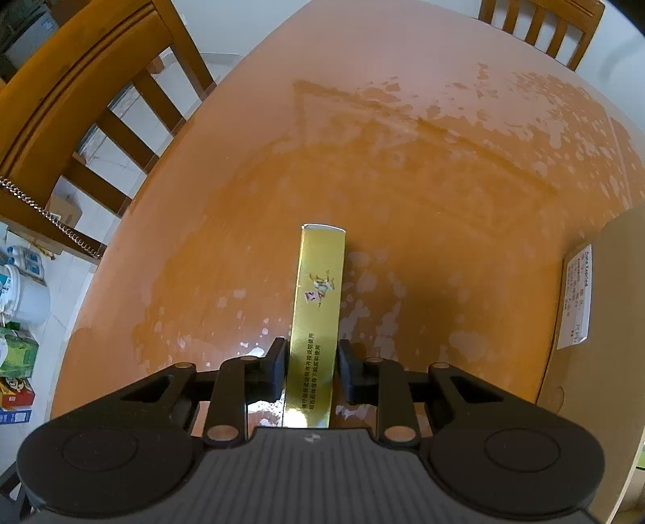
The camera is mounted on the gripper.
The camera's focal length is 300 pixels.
Input: What's the distance from my viewpoint to the surface at (379, 113)?
(A) 22.5 cm
(B) 46.1 cm
Output: A
Input: What's the distance from my viewpoint to the surface at (410, 190)?
(A) 44.7 cm
(B) 20.3 cm
(C) 13.7 cm
(D) 30.2 cm
Output: B
Input: What's the distance from my viewpoint to the surface at (238, 82)?
(A) 24.7 cm
(B) 12.8 cm
Output: A
Input: What's the distance from my viewpoint to the surface at (315, 327)?
(A) 12.6 cm
(B) 18.8 cm
Output: A
